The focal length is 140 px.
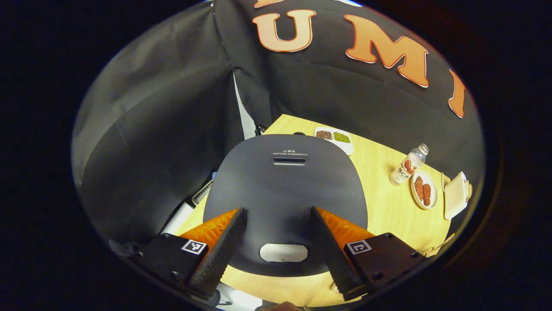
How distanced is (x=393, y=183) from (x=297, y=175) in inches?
16.51

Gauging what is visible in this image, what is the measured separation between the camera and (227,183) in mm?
177

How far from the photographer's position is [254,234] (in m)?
0.13

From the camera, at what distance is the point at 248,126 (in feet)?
3.78

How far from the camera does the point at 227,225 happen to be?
106mm

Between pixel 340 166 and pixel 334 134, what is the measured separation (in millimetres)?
389

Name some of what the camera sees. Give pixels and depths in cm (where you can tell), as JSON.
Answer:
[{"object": "rice cooker", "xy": [284, 189], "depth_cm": 17.1}, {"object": "pale oval button", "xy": [283, 252]}]

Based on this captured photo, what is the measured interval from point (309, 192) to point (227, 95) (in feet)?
2.89

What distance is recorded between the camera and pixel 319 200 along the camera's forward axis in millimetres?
161

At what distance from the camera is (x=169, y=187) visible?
0.61 meters

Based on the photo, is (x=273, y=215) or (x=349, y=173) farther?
(x=349, y=173)

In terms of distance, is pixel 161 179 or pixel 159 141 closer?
pixel 159 141

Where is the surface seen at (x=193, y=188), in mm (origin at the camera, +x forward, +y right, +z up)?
(860, -618, -258)

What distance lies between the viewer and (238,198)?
0.16 m

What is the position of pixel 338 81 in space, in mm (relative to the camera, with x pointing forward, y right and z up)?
(457, 260, 368)

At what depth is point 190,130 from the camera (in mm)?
644

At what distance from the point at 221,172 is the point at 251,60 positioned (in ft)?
2.61

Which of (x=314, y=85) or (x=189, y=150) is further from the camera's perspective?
(x=189, y=150)
